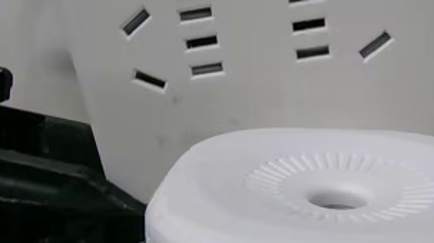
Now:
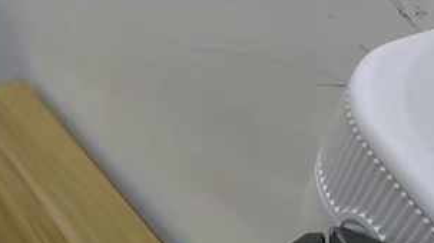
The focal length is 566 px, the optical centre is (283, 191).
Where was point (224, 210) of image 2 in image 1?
out of view
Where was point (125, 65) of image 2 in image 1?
out of view
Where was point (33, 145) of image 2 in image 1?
out of view
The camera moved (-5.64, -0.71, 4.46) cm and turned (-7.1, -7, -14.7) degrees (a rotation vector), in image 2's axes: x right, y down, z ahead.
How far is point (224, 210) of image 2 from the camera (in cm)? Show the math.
Match in image 1: out of view, so can't triangulate
Estimated depth ≈ 34.1 cm
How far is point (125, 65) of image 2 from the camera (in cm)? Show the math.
Match in image 1: out of view, so can't triangulate
Estimated depth ≈ 37.8 cm
